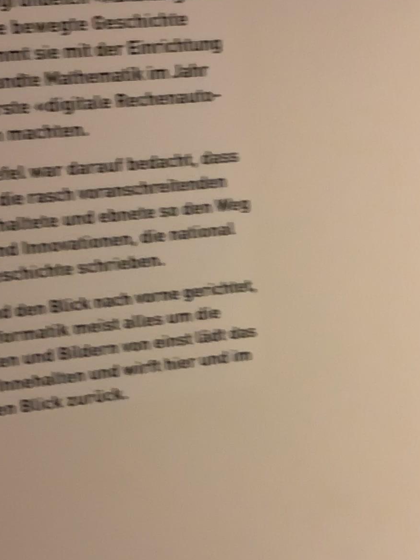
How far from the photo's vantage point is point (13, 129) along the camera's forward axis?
1005 millimetres

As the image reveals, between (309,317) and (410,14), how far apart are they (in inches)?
17.3

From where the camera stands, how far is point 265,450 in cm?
110

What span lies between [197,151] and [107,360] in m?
0.31

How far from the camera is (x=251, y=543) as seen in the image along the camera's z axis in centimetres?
111

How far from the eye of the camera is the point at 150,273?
1.05 metres

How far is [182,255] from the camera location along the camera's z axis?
3.46 ft

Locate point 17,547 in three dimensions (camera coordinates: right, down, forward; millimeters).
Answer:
(-265, 368, 1053)

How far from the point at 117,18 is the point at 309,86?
0.88 ft

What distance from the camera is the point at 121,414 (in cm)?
106

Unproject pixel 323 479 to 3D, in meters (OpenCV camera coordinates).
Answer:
(0.17, 0.29, 1.12)

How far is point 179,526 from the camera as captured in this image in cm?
109

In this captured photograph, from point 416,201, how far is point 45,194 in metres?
0.52

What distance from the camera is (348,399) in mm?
1111

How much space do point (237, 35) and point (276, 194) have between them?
0.22 metres

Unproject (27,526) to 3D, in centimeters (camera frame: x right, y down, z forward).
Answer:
(-25, 34, 105)

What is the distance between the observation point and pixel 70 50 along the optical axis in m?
1.01
